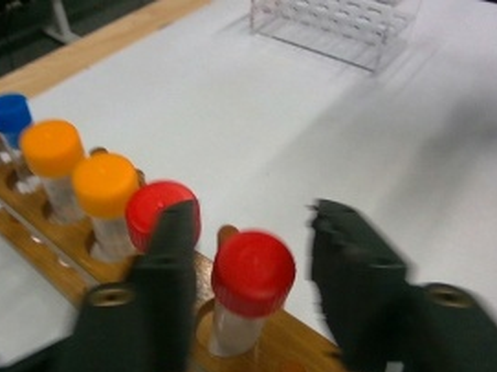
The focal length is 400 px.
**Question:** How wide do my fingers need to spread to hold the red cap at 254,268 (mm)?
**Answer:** 17

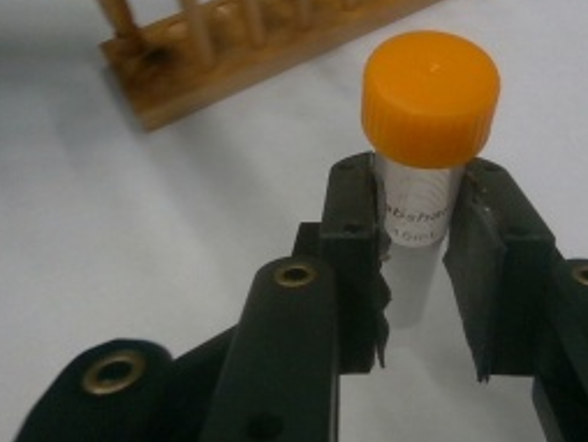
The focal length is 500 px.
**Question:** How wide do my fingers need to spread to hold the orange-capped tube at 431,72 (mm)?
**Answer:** 16

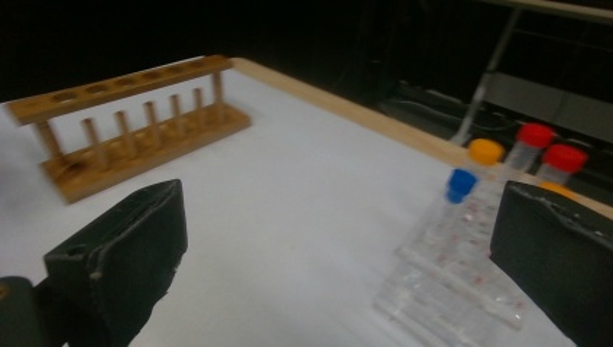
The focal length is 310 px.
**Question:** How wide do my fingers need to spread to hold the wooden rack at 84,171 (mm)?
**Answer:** 106

